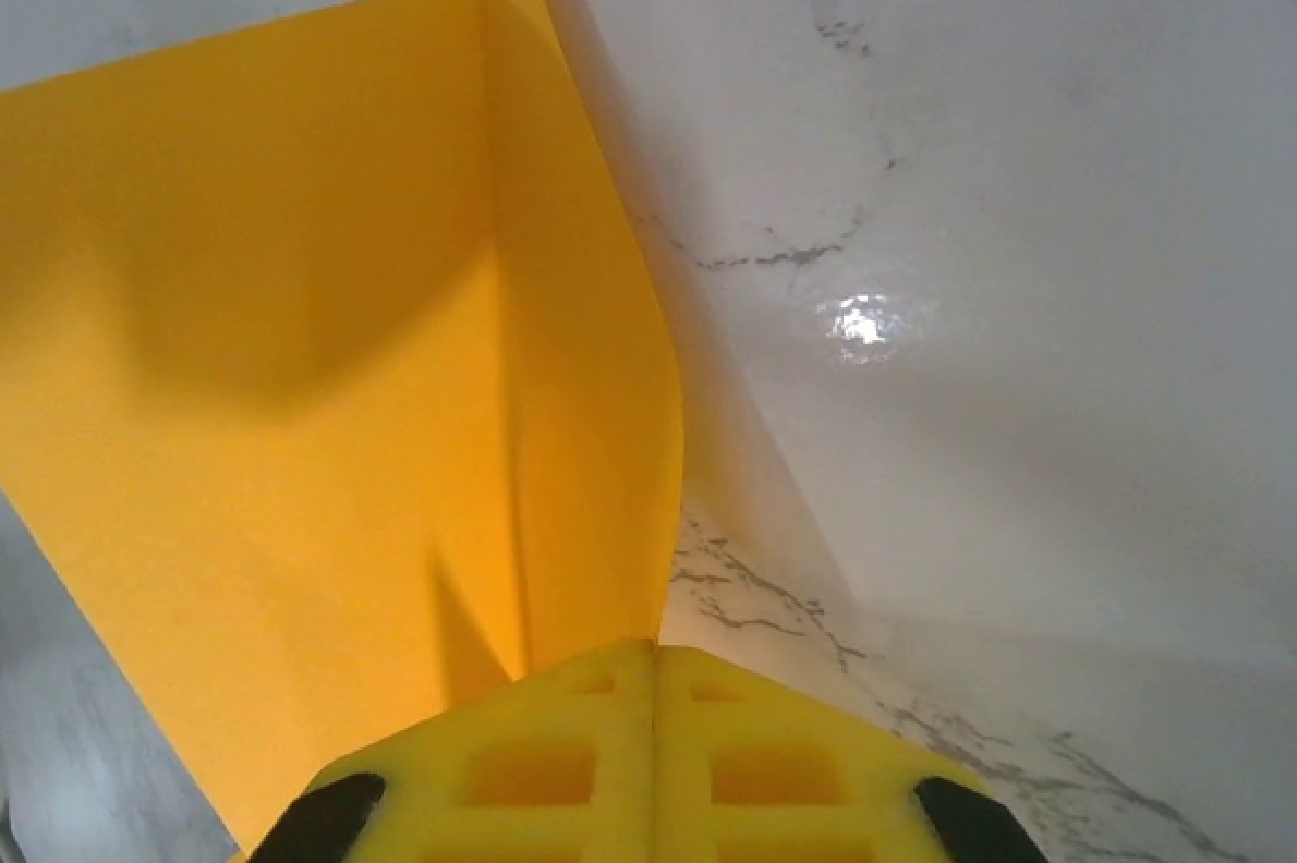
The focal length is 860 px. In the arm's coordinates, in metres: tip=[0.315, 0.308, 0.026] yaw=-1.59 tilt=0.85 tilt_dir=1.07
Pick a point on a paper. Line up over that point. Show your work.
Paper: pixel (317, 380)
Going straight down, the gripper lands at: (728, 658)
Error right in the picture ≈ -0.041 m
Error up in the picture ≈ 0.032 m
Picture right, in the arm's axes = (cos(yaw), sin(yaw)) = (cos(-1.59), sin(-1.59)) = (-0.019, -1.000)
Picture up, in the arm's axes = (-sin(yaw), cos(yaw)) = (1.000, -0.019)
Move = error right × picture right + error up × picture up = -0.041 × (-0.019, -1.000) + 0.032 × (1.000, -0.019) = (0.033, 0.040) m
New position = tip + move = (0.315, 0.308) + (0.033, 0.040) = (0.348, 0.348) m
Distance to move = √(0.033² + 0.040²) = 0.052 m
Lined up before the move (within 0.02 m)? 0.052 ≥ 0.02, so no
